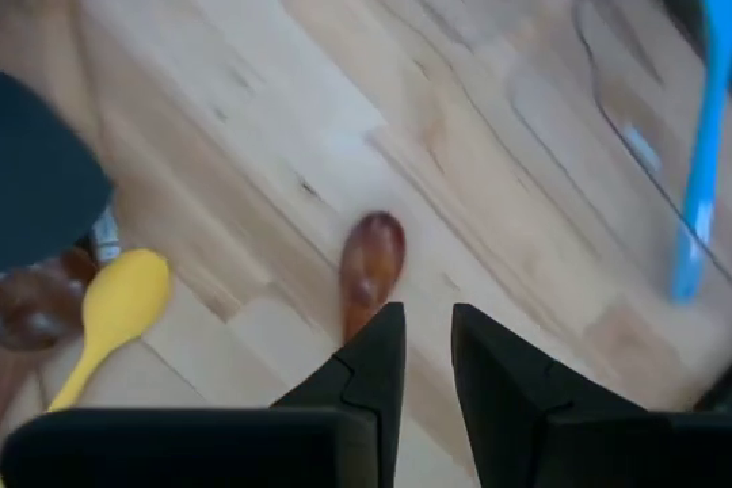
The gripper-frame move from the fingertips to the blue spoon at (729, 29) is 7.6 inches right, 3.4 inches up and 7.7 inches forward.
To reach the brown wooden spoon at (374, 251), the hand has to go left.
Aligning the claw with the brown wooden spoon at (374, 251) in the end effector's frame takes 0.8 inches left and 1.9 inches down.
